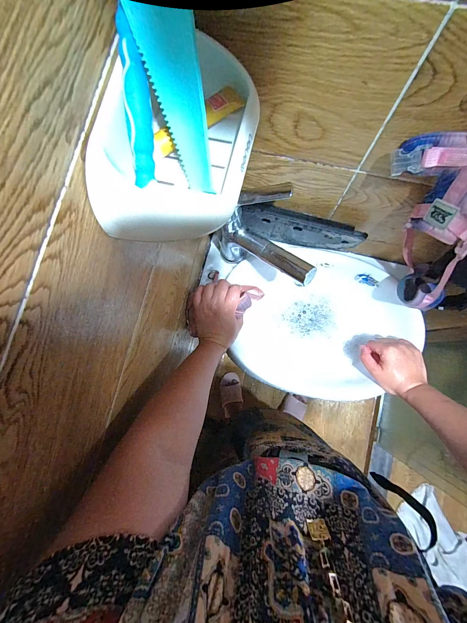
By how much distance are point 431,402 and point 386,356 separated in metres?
0.089

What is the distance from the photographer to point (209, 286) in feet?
1.514

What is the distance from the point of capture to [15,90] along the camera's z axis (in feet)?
0.403

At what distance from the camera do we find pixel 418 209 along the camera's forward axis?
32.1cm

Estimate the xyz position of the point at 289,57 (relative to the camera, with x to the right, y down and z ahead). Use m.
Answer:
(0.044, -0.199, 0.217)

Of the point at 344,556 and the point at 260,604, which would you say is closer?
the point at 260,604

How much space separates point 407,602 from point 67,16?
15.55 inches

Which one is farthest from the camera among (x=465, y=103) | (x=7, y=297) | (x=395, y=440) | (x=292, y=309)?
(x=395, y=440)

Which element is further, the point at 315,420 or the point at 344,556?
the point at 315,420

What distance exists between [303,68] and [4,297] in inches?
10.53

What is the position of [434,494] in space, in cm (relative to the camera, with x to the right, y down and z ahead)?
(86.6, 79.0, 119.1)

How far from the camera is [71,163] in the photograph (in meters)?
0.164

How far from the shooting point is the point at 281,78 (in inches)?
9.20

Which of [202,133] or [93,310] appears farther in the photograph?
[93,310]

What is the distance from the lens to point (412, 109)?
23.1 cm

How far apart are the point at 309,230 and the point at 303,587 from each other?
1.367 feet

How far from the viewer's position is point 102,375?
0.838ft

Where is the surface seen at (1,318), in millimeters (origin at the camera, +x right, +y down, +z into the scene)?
(-120, 4, 142)

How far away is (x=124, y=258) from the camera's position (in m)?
0.246

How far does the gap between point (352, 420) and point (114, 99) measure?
142.3 cm

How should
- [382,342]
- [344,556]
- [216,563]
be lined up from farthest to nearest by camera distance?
1. [382,342]
2. [344,556]
3. [216,563]

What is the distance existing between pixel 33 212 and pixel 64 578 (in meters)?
0.205

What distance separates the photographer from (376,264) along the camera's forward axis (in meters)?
0.512
